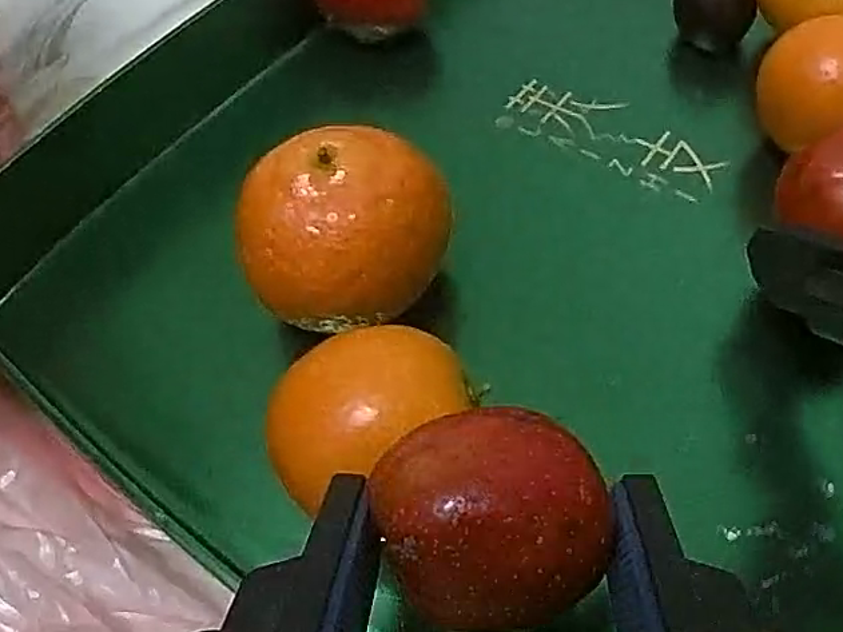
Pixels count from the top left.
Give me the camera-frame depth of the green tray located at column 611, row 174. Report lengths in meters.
0.206 m.
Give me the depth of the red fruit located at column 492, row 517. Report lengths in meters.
0.099 m.
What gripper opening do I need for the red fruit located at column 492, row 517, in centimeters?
3.0 cm.
